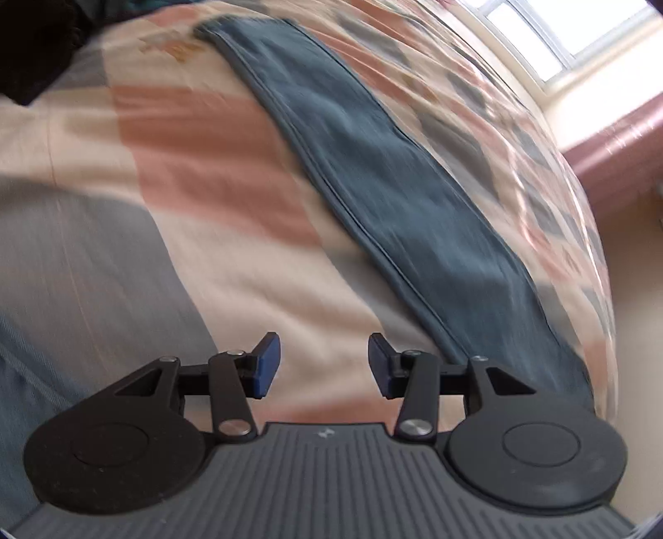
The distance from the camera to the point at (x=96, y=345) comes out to 11 cm.
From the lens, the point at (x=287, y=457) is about 5 cm away.
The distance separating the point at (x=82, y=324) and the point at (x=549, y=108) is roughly 265 cm.
